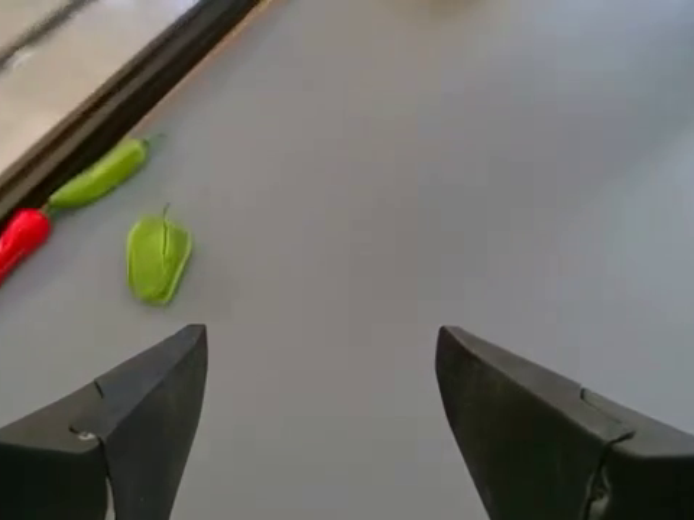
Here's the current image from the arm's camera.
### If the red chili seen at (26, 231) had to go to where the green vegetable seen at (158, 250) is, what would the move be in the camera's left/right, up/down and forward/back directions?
Right 2.5 inches, down 0.4 inches, back 0.3 inches.

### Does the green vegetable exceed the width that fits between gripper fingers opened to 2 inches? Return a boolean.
False

